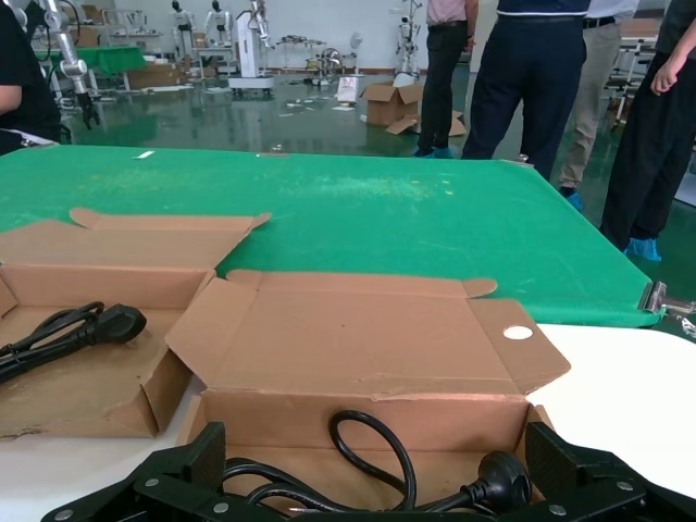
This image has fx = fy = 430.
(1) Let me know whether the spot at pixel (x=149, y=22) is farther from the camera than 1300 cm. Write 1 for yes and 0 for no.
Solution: 0
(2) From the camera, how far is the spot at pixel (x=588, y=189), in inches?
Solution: about 108.5 in
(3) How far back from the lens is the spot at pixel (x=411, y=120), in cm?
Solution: about 425.0 cm
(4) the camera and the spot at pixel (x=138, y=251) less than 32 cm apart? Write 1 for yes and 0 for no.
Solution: 0
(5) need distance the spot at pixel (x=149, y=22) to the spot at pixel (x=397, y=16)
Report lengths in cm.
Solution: about 357.9 cm
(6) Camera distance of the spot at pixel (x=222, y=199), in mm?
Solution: about 756 mm
